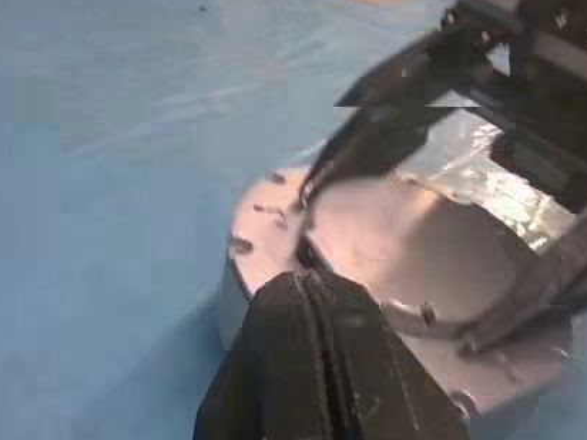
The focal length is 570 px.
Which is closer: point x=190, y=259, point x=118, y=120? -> point x=190, y=259
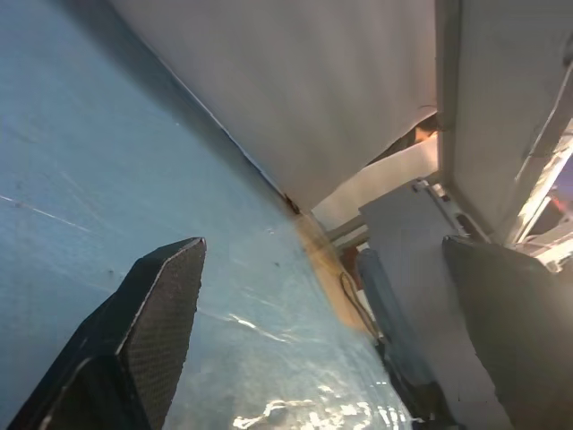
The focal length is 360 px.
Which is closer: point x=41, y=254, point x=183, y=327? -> point x=183, y=327
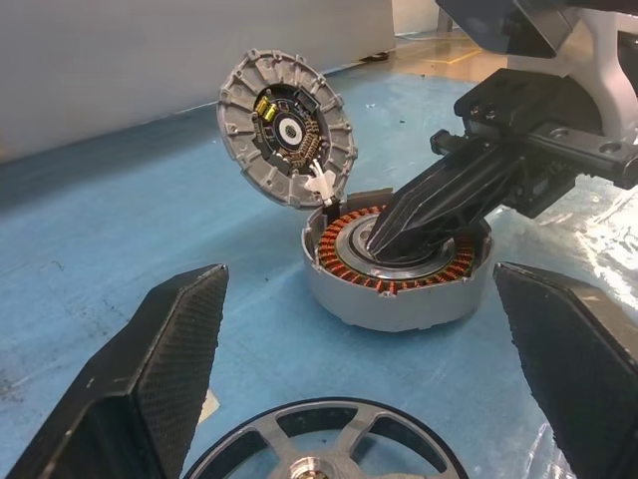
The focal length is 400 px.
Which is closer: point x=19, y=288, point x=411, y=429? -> point x=411, y=429
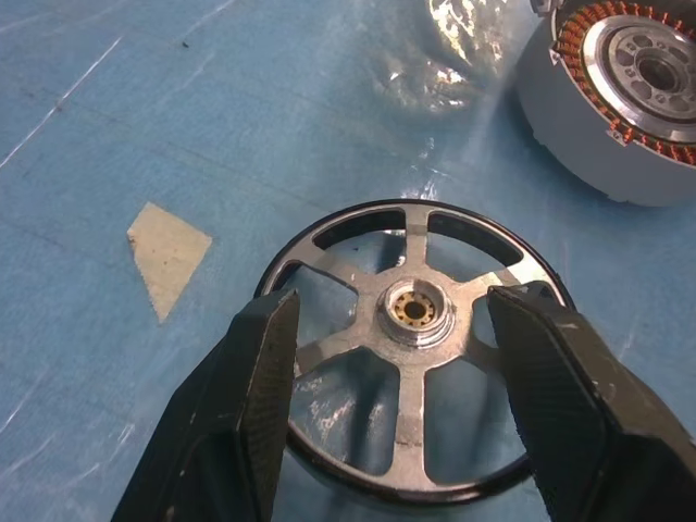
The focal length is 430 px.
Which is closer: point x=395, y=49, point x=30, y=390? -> point x=30, y=390
